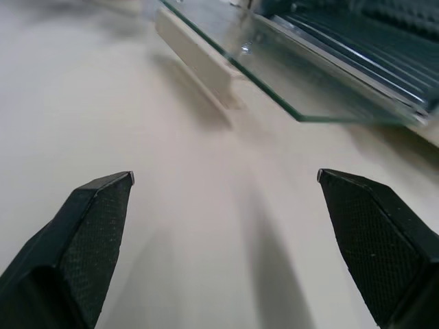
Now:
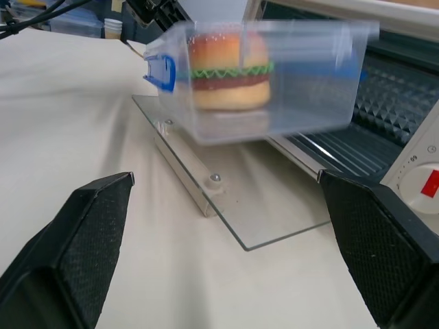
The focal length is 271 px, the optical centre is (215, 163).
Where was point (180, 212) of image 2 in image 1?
[180, 127]
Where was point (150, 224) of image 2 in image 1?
[142, 140]
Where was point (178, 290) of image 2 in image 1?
[175, 211]
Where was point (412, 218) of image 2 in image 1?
on the gripper
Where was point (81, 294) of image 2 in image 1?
on the gripper
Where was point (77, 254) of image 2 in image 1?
on the gripper
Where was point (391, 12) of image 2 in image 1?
out of view
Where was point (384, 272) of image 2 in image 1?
on the gripper
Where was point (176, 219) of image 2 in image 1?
[174, 135]
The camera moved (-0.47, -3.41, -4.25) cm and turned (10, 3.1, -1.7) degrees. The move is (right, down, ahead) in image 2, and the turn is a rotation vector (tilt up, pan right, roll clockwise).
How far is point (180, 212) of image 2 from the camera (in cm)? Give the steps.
Match in image 1: (180, 127)
Lens distortion: small
Without the rotation = (180, 127) rotated by (-10, -3.1, 1.7) degrees = (166, 173)
Parallax in y = 173 - 212 = -39 px
Pixels from centre = 173 - 163 = 10 px
Depth = (focal length · move down - pixels from centre · move ahead) / parallax = (271 · (-3.41) - 10 · (-4.25)) / (-39) = (-924.11 - (-42.5)) / (-39) = -881.61 / (-39) = 22.6 cm
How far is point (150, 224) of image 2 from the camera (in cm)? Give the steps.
Match in image 1: (142, 140)
Lens distortion: small
Without the rotation = (142, 140) rotated by (-10, -3.1, 1.7) degrees = (126, 185)
Parallax in y = 185 - 224 = -39 px
Pixels from centre = 185 - 163 = 22 px
Depth = (focal length · move down - pixels from centre · move ahead) / parallax = (271 · (-3.41) - 22 · (-4.25)) / (-39) = (-924.11 - (-93.5)) / (-39) = -830.61 / (-39) = 21.3 cm
